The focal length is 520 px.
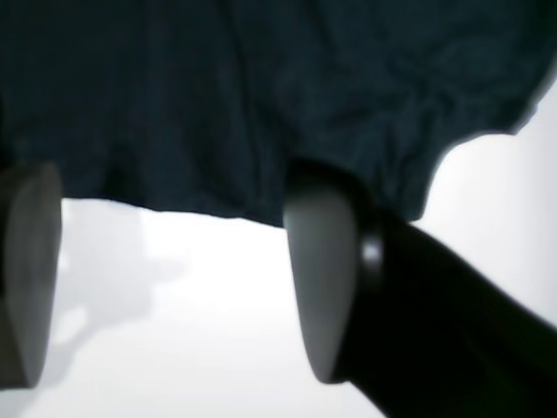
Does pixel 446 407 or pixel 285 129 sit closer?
pixel 446 407

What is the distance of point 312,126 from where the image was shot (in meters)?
0.291

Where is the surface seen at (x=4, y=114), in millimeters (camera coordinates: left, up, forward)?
(103, 35, 180)

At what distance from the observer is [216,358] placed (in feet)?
0.929

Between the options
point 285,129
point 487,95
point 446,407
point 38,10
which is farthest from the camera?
point 487,95

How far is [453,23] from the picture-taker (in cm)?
36.7

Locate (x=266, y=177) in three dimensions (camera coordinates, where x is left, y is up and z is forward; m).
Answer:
(0.008, 0.016, 0.272)

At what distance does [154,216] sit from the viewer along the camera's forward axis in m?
0.236

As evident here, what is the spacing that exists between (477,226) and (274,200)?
0.782 feet

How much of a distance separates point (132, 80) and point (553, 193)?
0.447m

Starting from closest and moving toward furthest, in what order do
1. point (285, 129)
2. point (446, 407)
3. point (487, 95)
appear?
point (446, 407) → point (285, 129) → point (487, 95)

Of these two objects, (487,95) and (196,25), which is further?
(487,95)

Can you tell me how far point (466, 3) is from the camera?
14.64 inches

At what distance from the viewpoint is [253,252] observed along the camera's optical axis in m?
0.281

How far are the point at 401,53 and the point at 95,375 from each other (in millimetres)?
257

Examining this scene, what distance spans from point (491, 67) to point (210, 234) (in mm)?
261

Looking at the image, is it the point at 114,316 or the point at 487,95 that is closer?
the point at 114,316

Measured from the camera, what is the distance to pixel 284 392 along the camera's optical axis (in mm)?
328

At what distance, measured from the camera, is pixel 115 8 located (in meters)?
0.205

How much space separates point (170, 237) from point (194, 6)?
107 mm

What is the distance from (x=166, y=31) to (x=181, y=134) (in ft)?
0.150

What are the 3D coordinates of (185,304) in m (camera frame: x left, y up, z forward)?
(0.047, -0.048, 0.260)

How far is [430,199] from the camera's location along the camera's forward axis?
400mm
